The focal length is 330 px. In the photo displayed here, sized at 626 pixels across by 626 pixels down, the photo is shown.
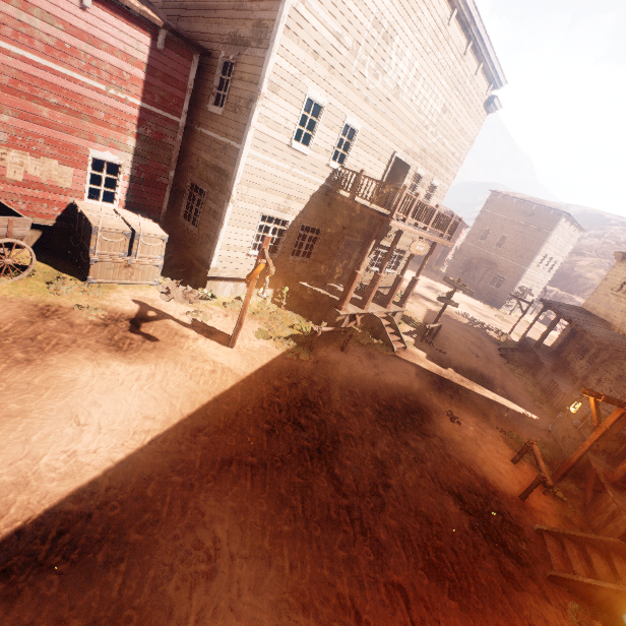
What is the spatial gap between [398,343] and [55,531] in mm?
12532

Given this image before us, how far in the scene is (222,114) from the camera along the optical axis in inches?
403

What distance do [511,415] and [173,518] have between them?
1264 centimetres

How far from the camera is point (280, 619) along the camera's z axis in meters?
4.22

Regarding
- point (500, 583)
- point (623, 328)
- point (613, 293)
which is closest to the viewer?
point (500, 583)

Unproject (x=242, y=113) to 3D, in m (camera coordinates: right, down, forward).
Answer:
(-2.07, -5.86, 9.60)

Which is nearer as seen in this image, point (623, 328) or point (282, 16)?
point (282, 16)

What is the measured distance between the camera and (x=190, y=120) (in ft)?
37.8

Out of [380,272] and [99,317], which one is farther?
[380,272]

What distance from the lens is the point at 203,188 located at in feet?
36.2

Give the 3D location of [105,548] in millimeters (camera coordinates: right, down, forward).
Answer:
(-2683, 3039, 4188)

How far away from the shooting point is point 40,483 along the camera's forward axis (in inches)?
180

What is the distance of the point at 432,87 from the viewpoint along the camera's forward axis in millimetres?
13703

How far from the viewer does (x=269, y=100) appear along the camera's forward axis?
369 inches

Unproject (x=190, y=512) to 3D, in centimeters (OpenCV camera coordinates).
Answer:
(-187, 306, 496)

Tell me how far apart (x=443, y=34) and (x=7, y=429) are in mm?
17521

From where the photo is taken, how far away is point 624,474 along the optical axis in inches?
334

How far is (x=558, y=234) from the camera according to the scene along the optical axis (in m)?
33.5

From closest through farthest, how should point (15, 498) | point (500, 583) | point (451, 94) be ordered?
point (15, 498), point (500, 583), point (451, 94)

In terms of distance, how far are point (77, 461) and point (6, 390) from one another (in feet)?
6.53

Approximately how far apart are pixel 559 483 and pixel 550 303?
49.4 feet

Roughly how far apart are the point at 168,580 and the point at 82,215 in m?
9.37
